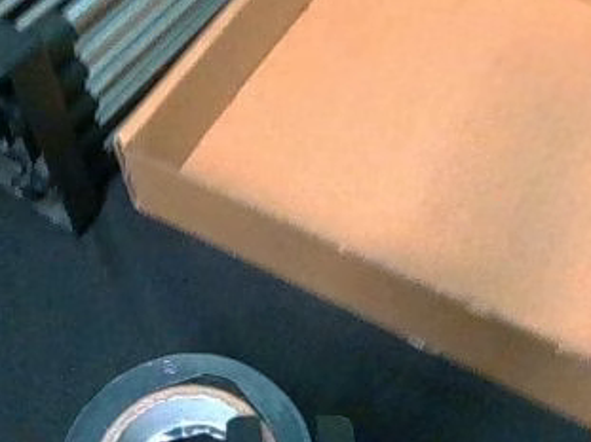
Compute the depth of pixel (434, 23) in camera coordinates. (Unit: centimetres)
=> 33.7 cm.
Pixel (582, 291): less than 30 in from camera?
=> Yes.
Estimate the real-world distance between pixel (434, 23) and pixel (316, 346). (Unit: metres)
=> 0.167 m.
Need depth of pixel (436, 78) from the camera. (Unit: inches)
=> 12.5 in.
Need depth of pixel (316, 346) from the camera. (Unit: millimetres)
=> 248 mm.
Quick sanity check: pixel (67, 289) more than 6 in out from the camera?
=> Yes.
